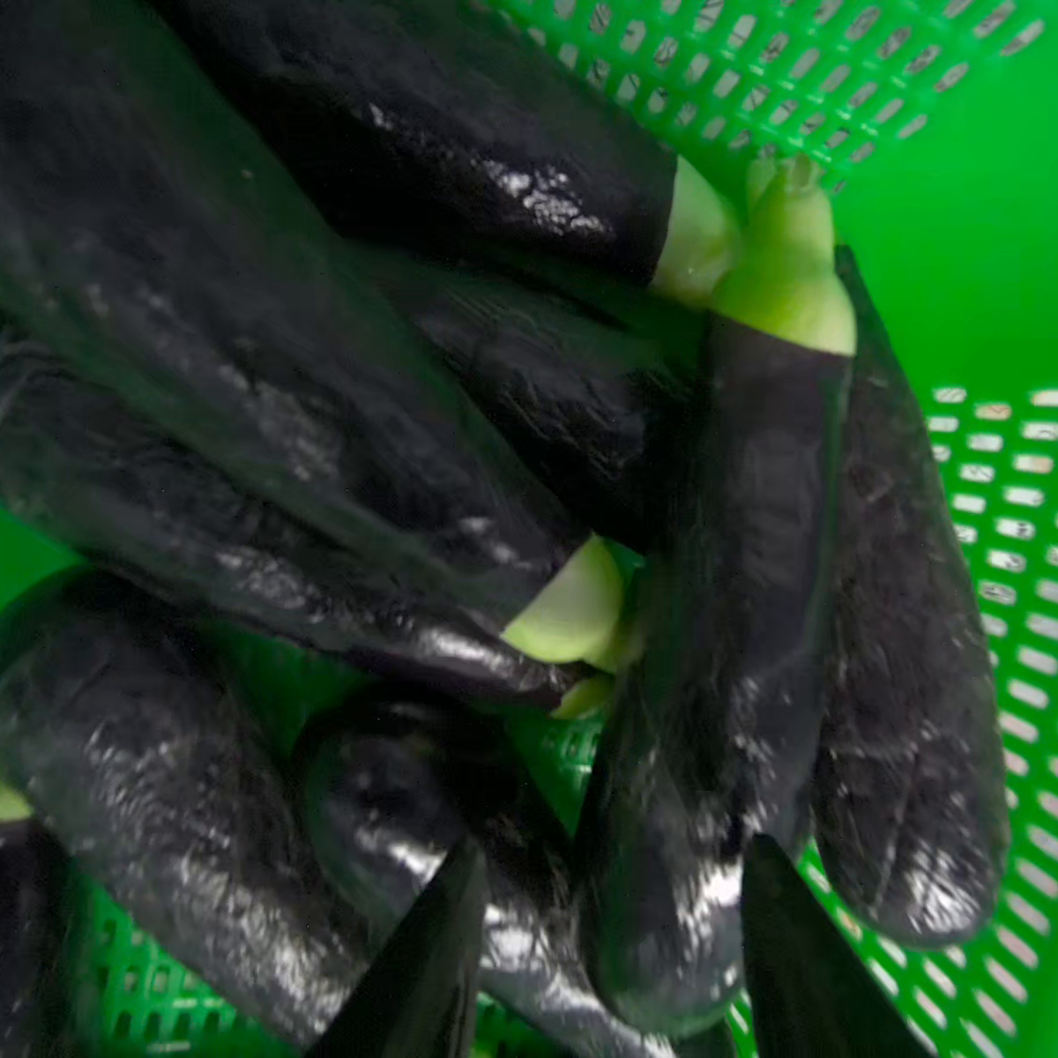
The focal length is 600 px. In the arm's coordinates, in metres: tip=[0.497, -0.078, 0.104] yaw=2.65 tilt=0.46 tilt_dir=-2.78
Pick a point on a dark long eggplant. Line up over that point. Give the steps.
Dark long eggplant: at (35, 126)
Spot straight below the gripper: (606, 861)
Offset right in the picture ≈ -0.067 m
Offset up in the picture ≈ 0.096 m
Picture right, in the arm's axes = (cos(yaw), sin(yaw)) = (cos(2.65), sin(2.65)) = (-0.882, 0.472)
Picture up, in the arm's axes = (-sin(yaw), cos(yaw)) = (-0.472, -0.882)
Move = offset right · picture right + offset up · picture up = -0.067 · (-0.882, 0.472) + 0.096 · (-0.472, -0.882) = (0.014, -0.116) m
Goal = tip + move = (0.497, -0.078) + (0.014, -0.116) = (0.511, -0.194) m
Distance to move = √(0.014² + (-0.116)²) = 0.117 m
Lined up before moving (within 0.02 m)? 0.117 ≥ 0.02, so no
